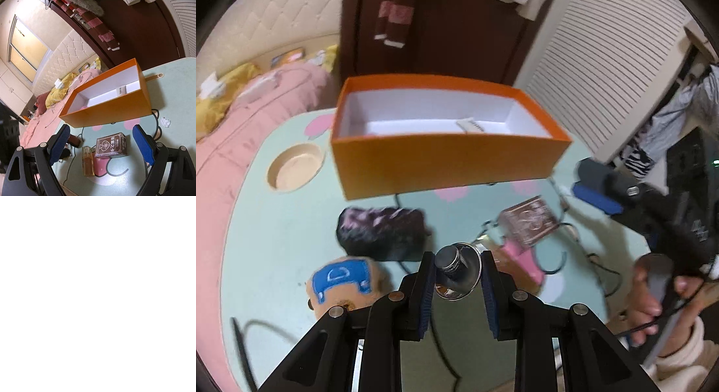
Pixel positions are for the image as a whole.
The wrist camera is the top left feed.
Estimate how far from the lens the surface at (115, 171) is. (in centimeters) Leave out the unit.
12.0

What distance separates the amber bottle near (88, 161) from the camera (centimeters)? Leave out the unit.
15.3

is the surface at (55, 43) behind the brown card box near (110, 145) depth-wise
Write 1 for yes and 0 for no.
1

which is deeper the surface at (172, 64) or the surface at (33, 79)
surface at (33, 79)

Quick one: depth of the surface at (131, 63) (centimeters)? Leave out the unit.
21.6

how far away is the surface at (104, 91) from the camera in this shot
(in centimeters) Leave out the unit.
30.6

